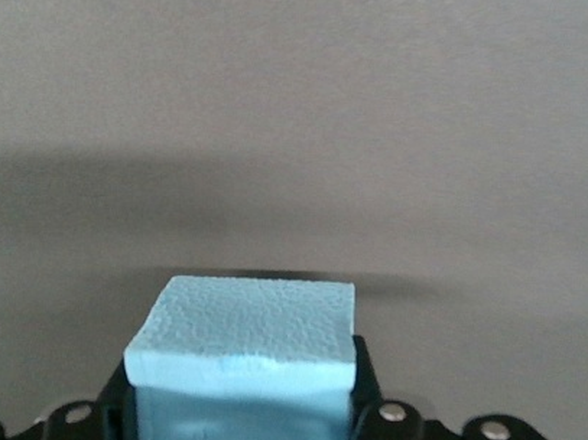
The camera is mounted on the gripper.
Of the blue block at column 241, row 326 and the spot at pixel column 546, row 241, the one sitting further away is the spot at pixel column 546, row 241.
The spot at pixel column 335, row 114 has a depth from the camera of 20 centimetres.
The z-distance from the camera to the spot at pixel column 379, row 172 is 20 centimetres.
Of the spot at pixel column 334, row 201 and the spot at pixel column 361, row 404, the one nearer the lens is the spot at pixel column 361, row 404.
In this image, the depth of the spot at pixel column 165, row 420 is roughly 13 centimetres.
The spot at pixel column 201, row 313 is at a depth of 15 centimetres.
